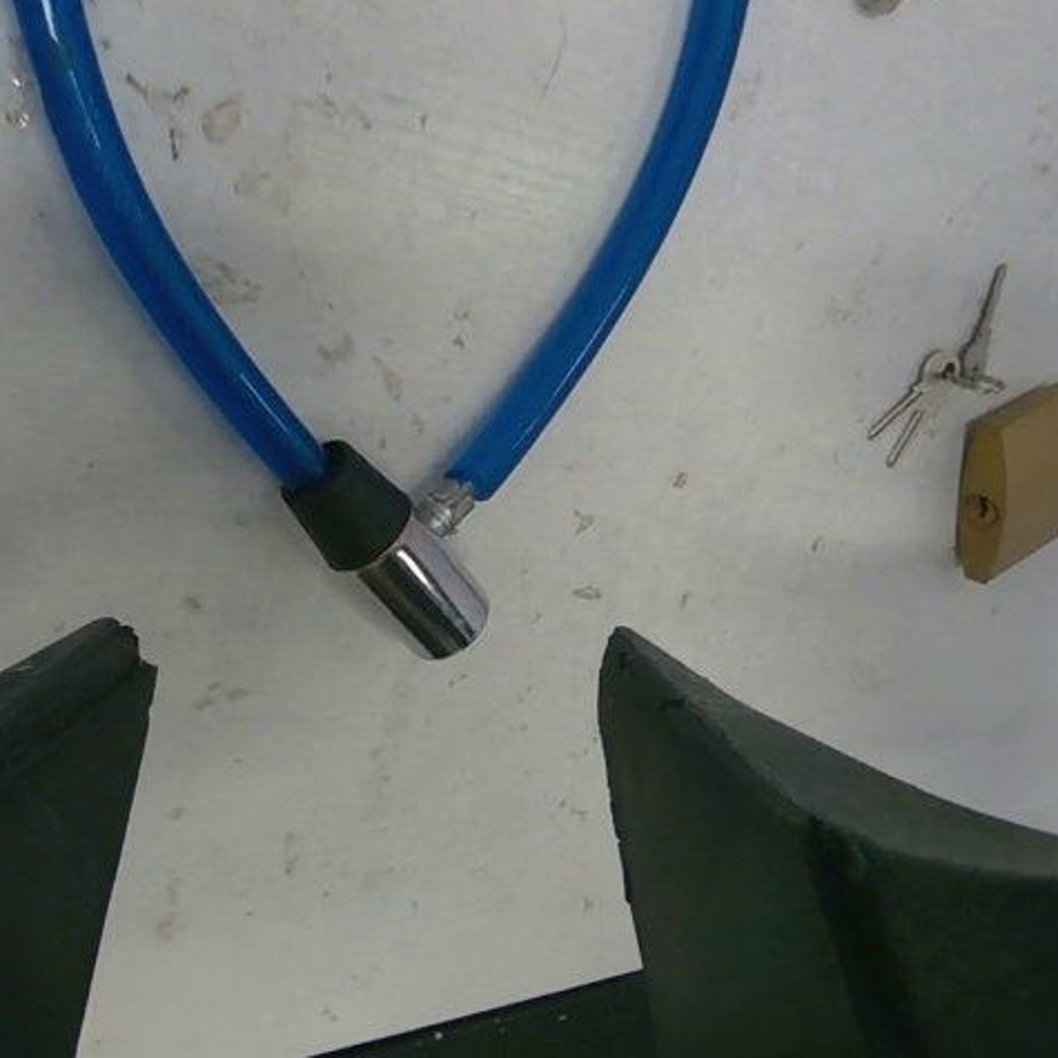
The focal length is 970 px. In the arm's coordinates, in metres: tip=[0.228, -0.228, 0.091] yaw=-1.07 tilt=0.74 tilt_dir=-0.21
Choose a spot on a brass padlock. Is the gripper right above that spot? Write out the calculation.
Brass padlock: pixel (1030, 484)
Spot straight below the gripper: (188, 498)
Error right in the picture ≈ 0.317 m
Error up in the picture ≈ -0.038 m
Picture right, in the arm's axes = (cos(yaw), sin(yaw)) = (cos(-1.07), sin(-1.07)) = (0.480, -0.877)
Picture up, in the arm's axes = (-sin(yaw), cos(yaw)) = (0.877, 0.480)
Move = error right * picture right + error up * picture up = 0.317 * (0.480, -0.877) + (-0.038) * (0.877, 0.480) = (0.119, -0.296) m
Target = tip + move = (0.228, -0.228) + (0.119, -0.296) = (0.347, -0.524) m
Length of the move = sqrt(0.119^2 + (-0.296)^2) = 0.319 m
Lined up (within 0.02 m)? 0.319 >= 0.02, so no
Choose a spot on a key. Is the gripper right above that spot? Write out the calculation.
Key: pixel (936, 379)
Spot straight below the gripper: (188, 498)
Error right in the picture ≈ 0.272 m
Error up in the picture ≈ 0.003 m
Picture right, in the arm's axes = (cos(yaw), sin(yaw)) = (cos(-1.07), sin(-1.07)) = (0.480, -0.877)
Picture up, in the arm's axes = (-sin(yaw), cos(yaw)) = (0.877, 0.480)
Move = error right * picture right + error up * picture up = 0.272 * (0.480, -0.877) + 0.003 * (0.877, 0.480) = (0.133, -0.237) m
Target = tip + move = (0.228, -0.228) + (0.133, -0.237) = (0.361, -0.465) m
Length of the move = sqrt(0.133^2 + (-0.237)^2) = 0.272 m
Lined up (within 0.02 m)? 0.272 >= 0.02, so no
